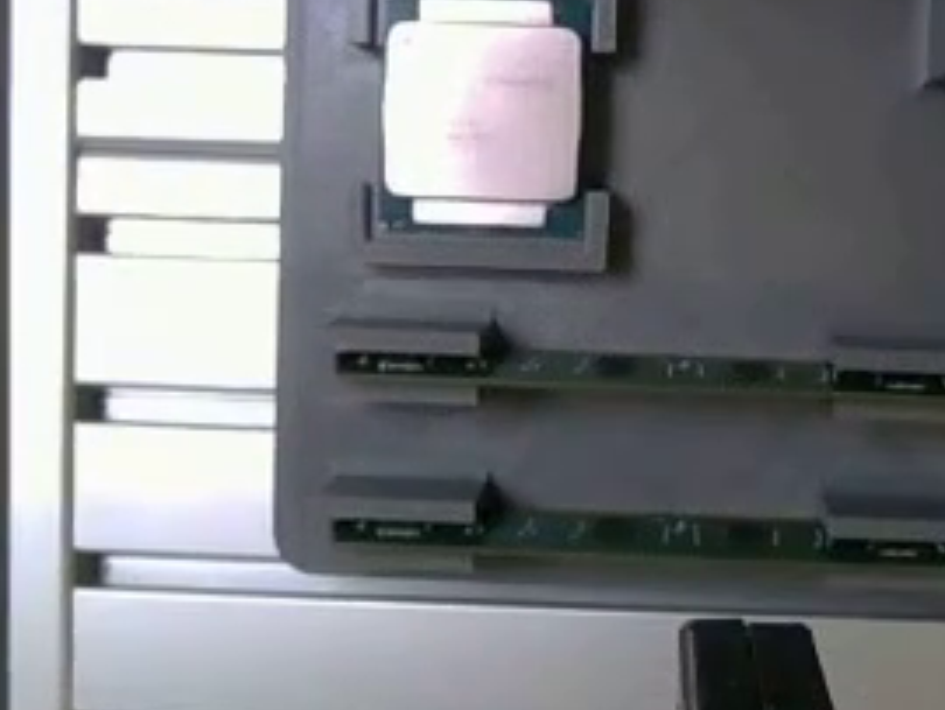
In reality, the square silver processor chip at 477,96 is 1.7 inches wide.
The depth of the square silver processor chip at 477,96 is 11.7 inches.
